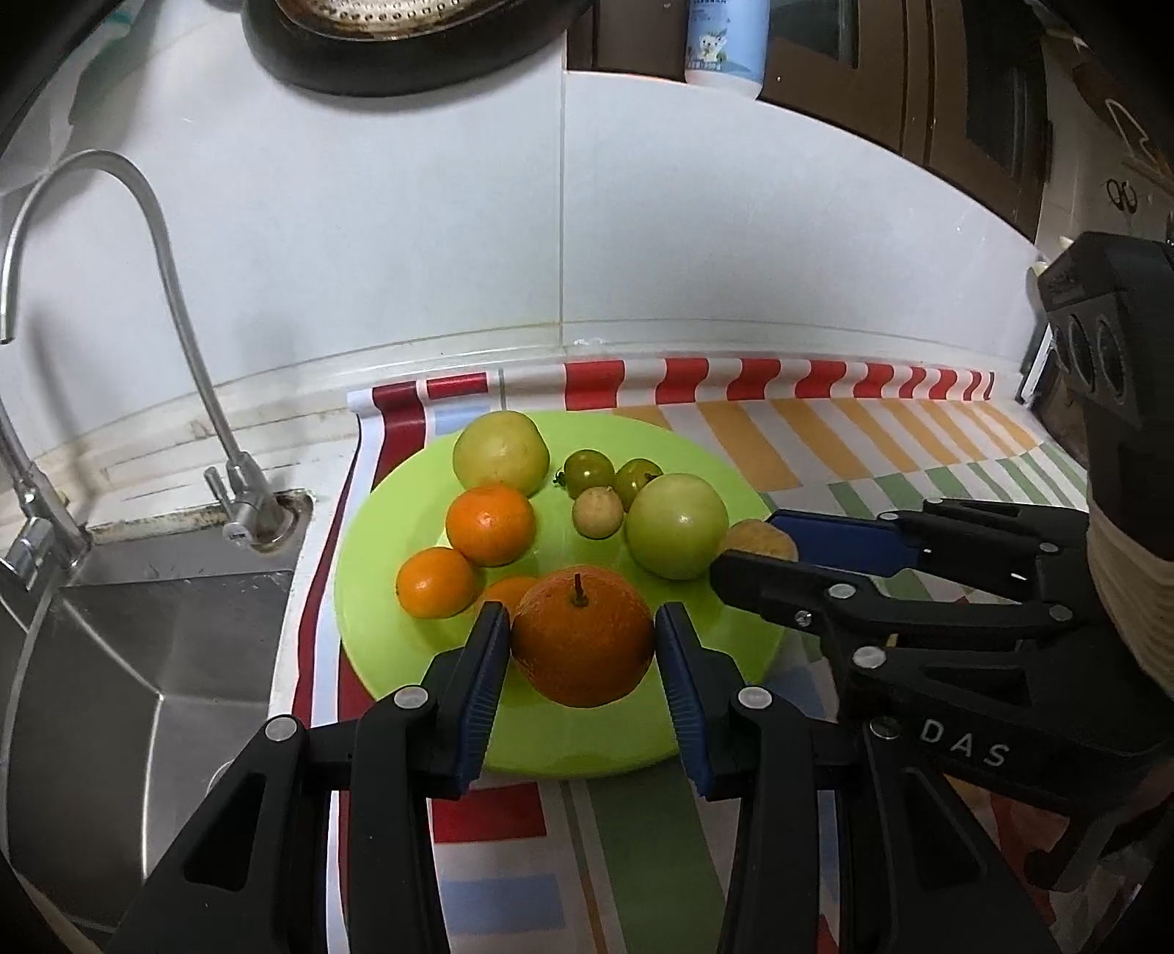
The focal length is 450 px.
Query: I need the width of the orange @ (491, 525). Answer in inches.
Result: 1.6 in
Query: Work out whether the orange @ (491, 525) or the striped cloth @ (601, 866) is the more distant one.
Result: the orange
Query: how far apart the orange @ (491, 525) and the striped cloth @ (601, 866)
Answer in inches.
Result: 5.8 in
